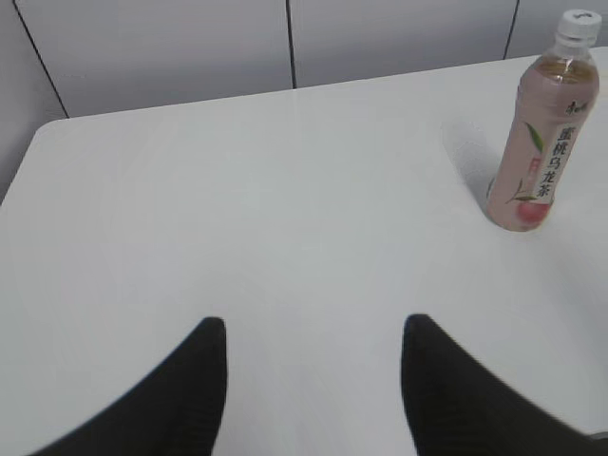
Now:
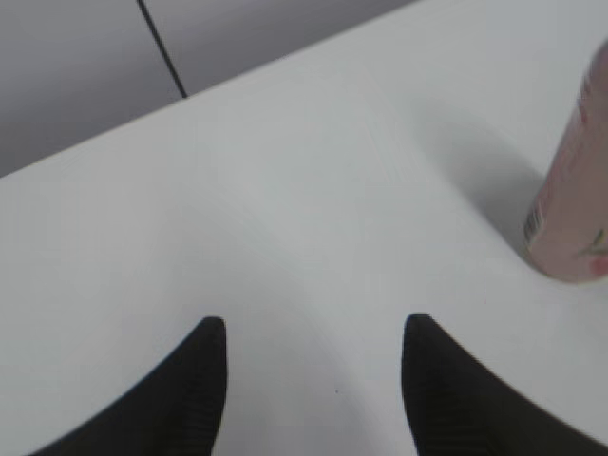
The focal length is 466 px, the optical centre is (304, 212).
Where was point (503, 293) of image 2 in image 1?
[465, 225]
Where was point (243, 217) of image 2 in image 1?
[328, 157]
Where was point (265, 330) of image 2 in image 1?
[322, 207]
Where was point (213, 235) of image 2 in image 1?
[307, 160]
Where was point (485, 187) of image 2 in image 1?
[479, 178]
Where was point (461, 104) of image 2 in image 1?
[484, 137]
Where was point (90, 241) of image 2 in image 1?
[236, 146]
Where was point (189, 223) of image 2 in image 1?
[295, 152]
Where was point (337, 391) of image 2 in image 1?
[352, 240]
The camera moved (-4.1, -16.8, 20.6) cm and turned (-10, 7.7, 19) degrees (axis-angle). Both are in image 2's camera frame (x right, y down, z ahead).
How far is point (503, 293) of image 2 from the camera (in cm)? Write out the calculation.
In image 1: (465, 225)
Lens distortion: small
Corrected for the turn = (465, 225) rotated by (10, -7.7, -19) degrees = (383, 103)
Disparity in y = 103 - 293 = -190 px
Pixels from centre = 103 - 212 = -109 px
Depth = (focal length * move down - pixels from centre * move ahead) / disparity = (466 * (-16.8) - (-109) * 20.6) / (-190) = (-7828.8 - (-2245.4)) / (-190) = -5583.4 / (-190) = 29.4 cm
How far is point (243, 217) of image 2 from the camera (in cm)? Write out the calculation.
In image 1: (328, 157)
Lens distortion: small
Corrected for the turn = (328, 157) rotated by (10, -7.7, -19) degrees = (232, 78)
Disparity in y = 78 - 217 = -139 px
Pixels from centre = 78 - 212 = -134 px
Depth = (focal length * move down - pixels from centre * move ahead) / disparity = (466 * (-16.8) - (-134) * 20.6) / (-139) = (-7828.8 - (-2760.4)) / (-139) = -5068.4 / (-139) = 36.5 cm
